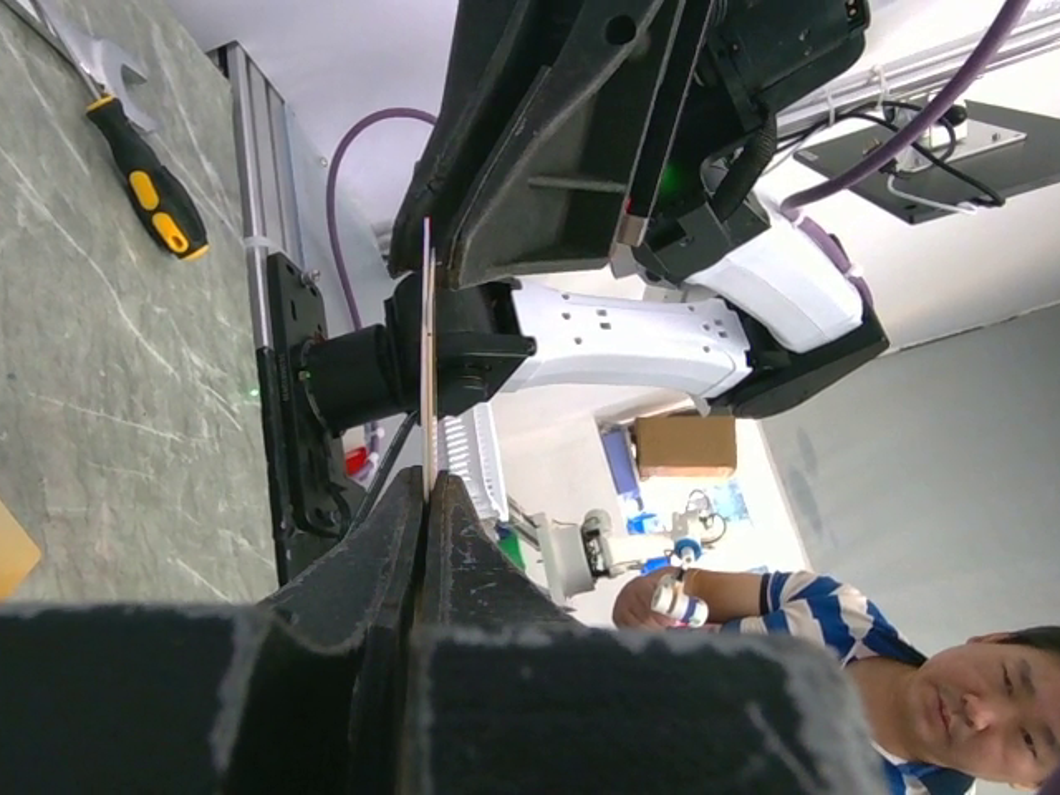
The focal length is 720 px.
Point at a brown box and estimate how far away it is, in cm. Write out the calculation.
Pixel: (686, 443)
Edge pixels: (637, 447), (736, 445)
Span in pixels = √((736 − 637)² + (447 − 445)²) = 99 px
Physical span ≈ 34.2 cm
Distance from the camera = focal length × physical span ÷ span in pixels = 720 × 34.2 ÷ 99 = 248.7 cm
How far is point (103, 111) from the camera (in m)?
0.340
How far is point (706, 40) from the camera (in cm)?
26.4
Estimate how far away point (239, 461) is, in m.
0.392
